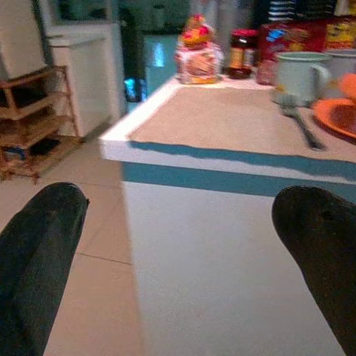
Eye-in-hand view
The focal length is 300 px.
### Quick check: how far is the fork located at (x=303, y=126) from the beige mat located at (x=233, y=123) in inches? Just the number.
3.7

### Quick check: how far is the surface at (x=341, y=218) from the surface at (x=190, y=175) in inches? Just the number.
12.5

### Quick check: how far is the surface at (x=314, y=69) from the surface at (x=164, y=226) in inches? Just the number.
12.8

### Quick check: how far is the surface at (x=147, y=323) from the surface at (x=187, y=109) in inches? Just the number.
16.7

